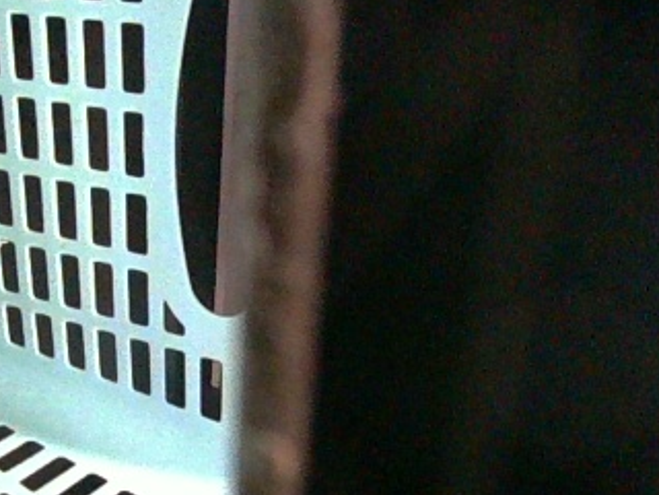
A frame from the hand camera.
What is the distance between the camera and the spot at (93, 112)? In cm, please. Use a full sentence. The spot at (93, 112) appears at a camera distance of 26.4 centimeters.
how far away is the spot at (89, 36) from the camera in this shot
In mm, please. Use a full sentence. From the lens, the spot at (89, 36) is about 257 millimeters away.
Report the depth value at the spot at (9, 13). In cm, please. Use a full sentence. The distance between the lens and the spot at (9, 13) is 26.5 centimeters.
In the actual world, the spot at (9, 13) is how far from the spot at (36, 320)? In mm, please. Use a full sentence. A string stretched from the spot at (9, 13) to the spot at (36, 320) would measure 108 millimeters.
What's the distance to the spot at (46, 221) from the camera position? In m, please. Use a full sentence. The camera is separated from the spot at (46, 221) by 0.283 meters.
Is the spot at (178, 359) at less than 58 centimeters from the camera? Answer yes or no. yes
